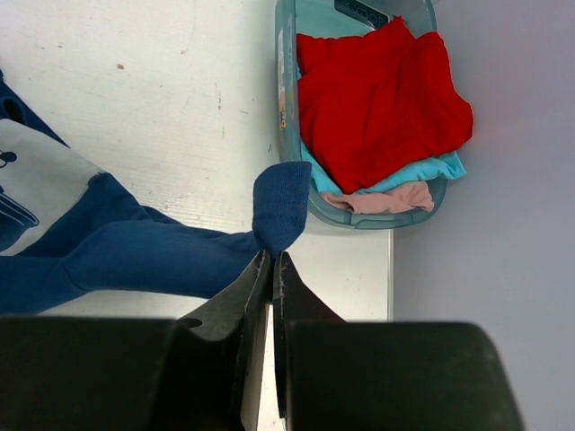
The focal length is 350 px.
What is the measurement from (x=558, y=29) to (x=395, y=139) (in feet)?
0.696

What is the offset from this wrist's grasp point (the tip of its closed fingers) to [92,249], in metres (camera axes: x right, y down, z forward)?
(-0.138, 0.004, 0.109)

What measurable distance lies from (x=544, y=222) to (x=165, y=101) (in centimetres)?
45.0

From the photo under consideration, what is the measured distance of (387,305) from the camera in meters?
0.528

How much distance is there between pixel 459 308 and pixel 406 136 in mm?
243

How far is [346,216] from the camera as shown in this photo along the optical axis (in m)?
0.399

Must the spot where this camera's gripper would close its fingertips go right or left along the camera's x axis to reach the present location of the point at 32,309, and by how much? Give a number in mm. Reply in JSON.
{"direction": "left", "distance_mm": 200}

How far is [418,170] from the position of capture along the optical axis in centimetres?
45.0

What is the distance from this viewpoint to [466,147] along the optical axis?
0.487 m

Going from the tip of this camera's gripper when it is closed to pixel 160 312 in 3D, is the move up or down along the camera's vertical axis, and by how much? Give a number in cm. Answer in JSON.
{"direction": "down", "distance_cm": 8.2}

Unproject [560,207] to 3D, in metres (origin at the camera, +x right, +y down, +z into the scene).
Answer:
(0.300, -0.014, 0.383)

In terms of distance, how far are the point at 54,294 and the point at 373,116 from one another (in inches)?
16.33

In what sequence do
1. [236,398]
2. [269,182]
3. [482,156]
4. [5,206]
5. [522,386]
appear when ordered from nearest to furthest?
[236,398], [269,182], [5,206], [522,386], [482,156]

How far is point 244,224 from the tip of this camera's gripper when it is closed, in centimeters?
28.2

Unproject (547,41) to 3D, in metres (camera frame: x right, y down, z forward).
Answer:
(0.305, -0.210, 0.409)

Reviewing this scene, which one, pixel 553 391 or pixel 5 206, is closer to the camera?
pixel 5 206

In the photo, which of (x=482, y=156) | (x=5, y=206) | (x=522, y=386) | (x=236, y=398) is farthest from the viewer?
(x=482, y=156)

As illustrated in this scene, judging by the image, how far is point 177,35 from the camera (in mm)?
406

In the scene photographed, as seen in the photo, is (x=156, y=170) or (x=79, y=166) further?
(x=156, y=170)

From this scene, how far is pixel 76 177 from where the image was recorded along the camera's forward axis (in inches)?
11.99

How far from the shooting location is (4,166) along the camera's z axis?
0.955ft

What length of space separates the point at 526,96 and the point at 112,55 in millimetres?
480

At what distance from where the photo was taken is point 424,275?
20.82 inches

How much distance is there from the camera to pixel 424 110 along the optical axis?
0.474 meters

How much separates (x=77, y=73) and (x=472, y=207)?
19.54 inches

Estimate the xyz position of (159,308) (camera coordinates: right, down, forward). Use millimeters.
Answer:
(-137, 94, 374)

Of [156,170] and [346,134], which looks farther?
[346,134]
